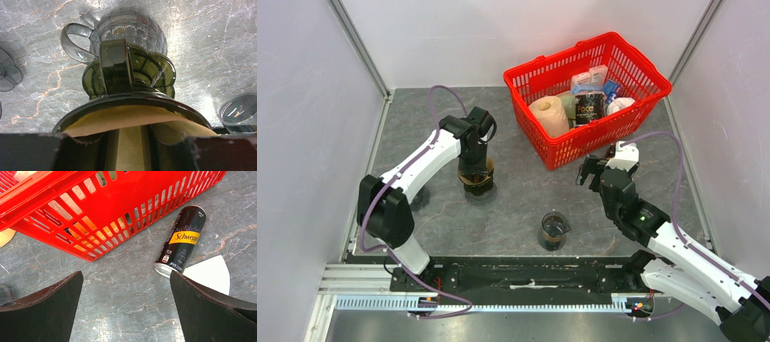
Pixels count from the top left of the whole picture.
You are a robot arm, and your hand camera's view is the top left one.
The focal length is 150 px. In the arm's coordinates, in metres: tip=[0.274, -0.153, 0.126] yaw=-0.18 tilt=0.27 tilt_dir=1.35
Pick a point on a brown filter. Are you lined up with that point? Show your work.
Brown filter: at (128, 119)
Where the gripper would land: (129, 55)
Error right in the image ≈ 0.000 m
Error up in the image ≈ 0.052 m, ignoring height (the point only appears below the landing spot because of the viewpoint)
Image right, in the arm's axes = (cos(yaw), sin(yaw)) = (cos(-0.18), sin(-0.18)) = (0.984, -0.179)
Image up, in the arm's axes = (-sin(yaw), cos(yaw)) = (0.179, 0.984)
Move = error right × image right + error up × image up = 0.000 × (0.984, -0.179) + 0.052 × (0.179, 0.984) = (0.009, 0.051) m
New position = tip + move = (0.274, -0.153) + (0.009, 0.051) = (0.283, -0.102) m
Length of the move = √(0.009² + 0.051²) = 0.052 m
Lined up (within 0.02 m)? 0.052 ≥ 0.02, so no
